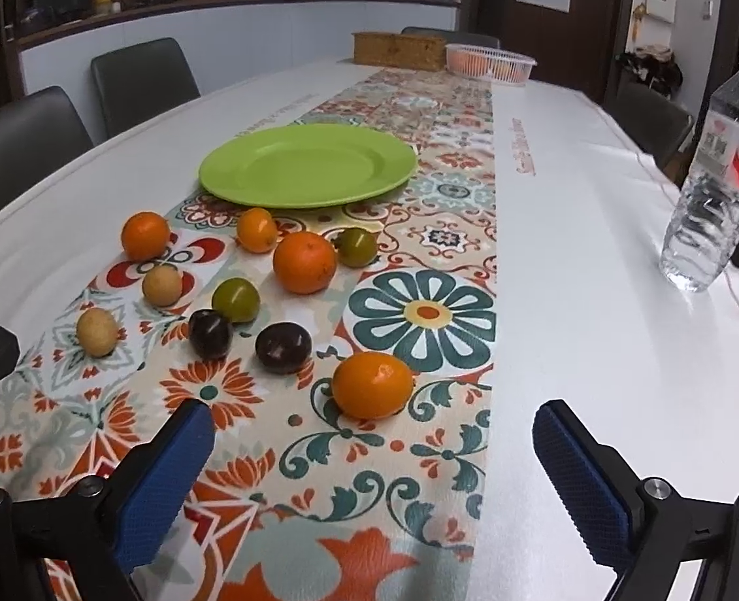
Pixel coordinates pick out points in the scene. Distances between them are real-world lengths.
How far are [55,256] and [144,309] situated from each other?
5.75 inches

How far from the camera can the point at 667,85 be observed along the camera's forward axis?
138.3 centimetres

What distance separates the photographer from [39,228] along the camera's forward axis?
0.32m

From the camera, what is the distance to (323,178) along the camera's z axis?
1.216 ft

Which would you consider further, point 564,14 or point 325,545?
point 564,14

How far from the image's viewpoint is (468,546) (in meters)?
0.14

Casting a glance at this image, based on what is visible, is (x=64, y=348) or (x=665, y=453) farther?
(x=64, y=348)

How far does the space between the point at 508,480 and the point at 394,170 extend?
0.956 feet

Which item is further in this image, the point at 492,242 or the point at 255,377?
the point at 492,242

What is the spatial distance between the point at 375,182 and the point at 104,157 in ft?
1.37

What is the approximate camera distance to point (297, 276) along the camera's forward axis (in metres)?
0.23

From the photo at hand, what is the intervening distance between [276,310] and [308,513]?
0.413 ft

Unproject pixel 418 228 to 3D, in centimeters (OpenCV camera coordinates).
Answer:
(3.9, -5.7, 31.8)

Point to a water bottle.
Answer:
[717,172]

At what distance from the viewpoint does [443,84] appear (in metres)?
0.82

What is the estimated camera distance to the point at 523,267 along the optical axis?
0.28 meters

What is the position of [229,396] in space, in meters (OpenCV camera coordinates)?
(-0.071, 0.049, 0.191)

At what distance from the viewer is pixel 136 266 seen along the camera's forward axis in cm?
27.1
